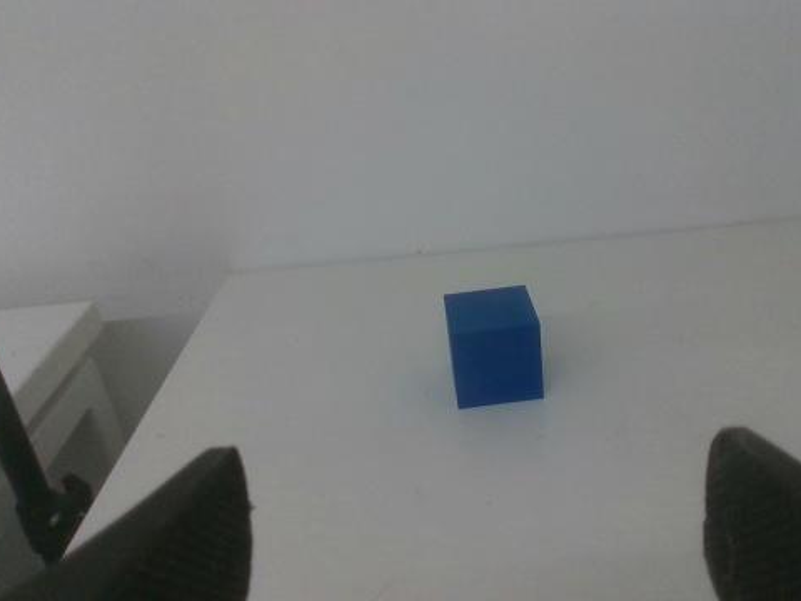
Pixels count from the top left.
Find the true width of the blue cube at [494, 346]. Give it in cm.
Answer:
5.0 cm
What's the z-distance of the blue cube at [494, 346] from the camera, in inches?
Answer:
16.5 in
